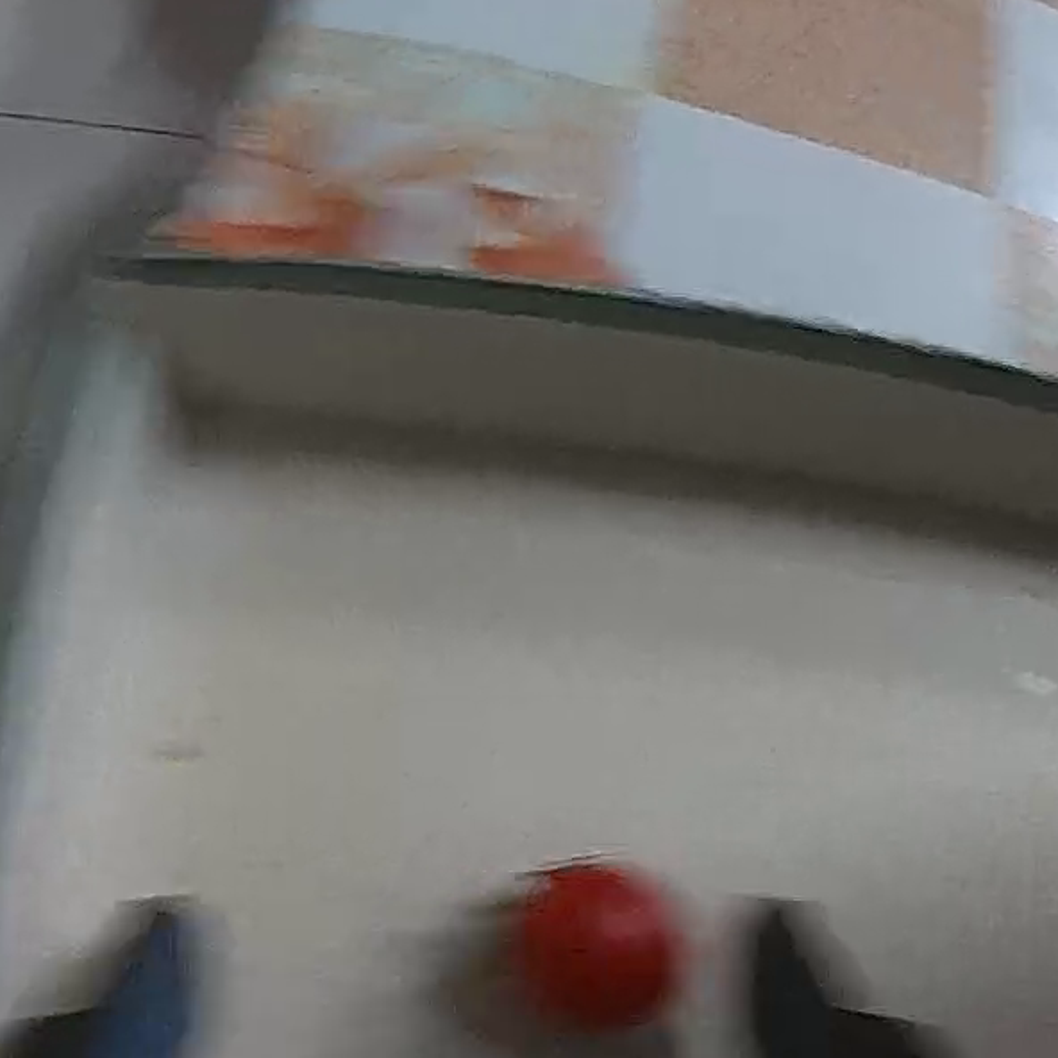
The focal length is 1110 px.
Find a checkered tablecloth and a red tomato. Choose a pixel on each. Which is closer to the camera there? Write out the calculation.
Checkered tablecloth: at (833, 6), depth ~ 18.2 cm
Red tomato: at (596, 948), depth ~ 12.4 cm
Comparison: 12.4 < 18.2
Closer to the camera: red tomato
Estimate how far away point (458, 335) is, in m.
0.13
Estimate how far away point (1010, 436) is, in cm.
13.4
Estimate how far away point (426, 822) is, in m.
0.14
